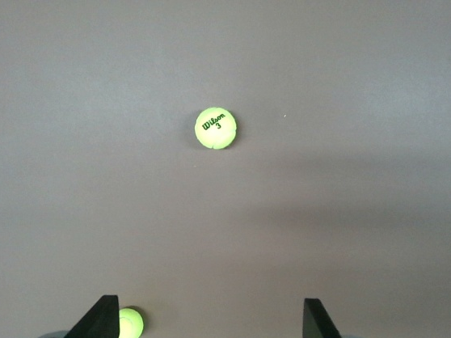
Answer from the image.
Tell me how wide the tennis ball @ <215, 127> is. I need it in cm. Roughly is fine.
about 7 centimeters
